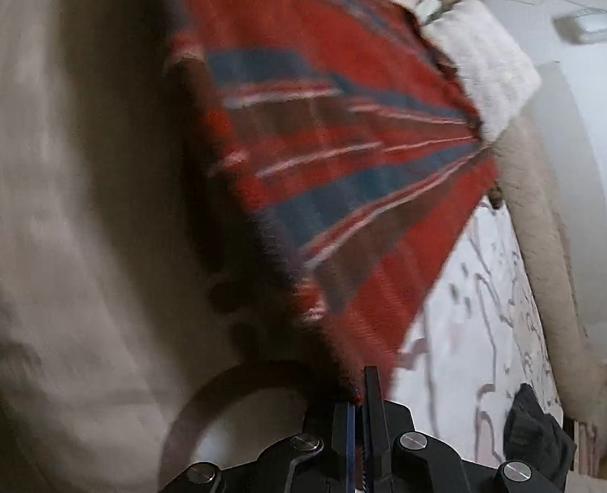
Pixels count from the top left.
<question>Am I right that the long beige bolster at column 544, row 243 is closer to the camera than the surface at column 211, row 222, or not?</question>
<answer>no</answer>
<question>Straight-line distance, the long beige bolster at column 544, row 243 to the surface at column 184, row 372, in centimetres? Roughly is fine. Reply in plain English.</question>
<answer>The estimated distance from the surface at column 184, row 372 to the long beige bolster at column 544, row 243 is 117cm.</answer>
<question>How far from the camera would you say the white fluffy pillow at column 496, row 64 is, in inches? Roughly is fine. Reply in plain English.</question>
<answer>From the viewpoint of this photo, the white fluffy pillow at column 496, row 64 is 30in away.</answer>
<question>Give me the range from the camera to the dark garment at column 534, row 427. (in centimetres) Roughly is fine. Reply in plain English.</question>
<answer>The distance from the camera to the dark garment at column 534, row 427 is 38cm.</answer>
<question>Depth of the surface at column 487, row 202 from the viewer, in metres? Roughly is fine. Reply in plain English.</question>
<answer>The surface at column 487, row 202 has a depth from the camera of 0.64m.</answer>
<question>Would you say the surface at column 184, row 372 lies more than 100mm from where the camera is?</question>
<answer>yes</answer>
